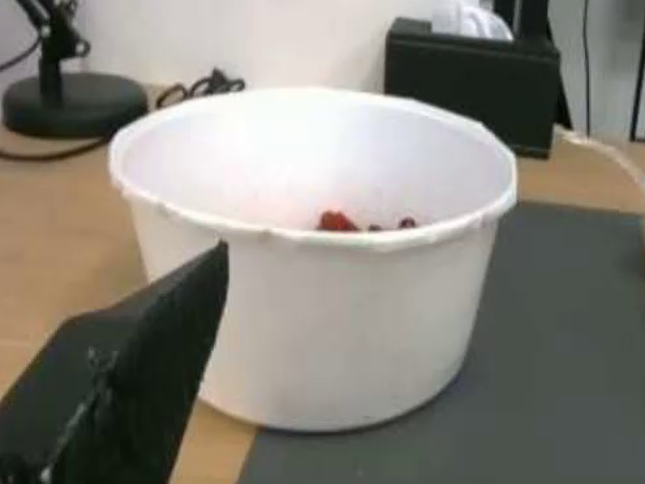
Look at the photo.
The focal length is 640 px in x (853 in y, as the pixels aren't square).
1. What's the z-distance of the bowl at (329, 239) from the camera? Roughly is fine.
28 centimeters
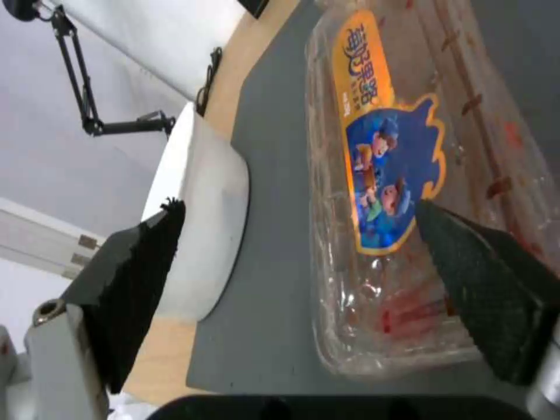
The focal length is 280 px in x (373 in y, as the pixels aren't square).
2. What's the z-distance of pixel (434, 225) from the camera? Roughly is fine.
11 centimeters
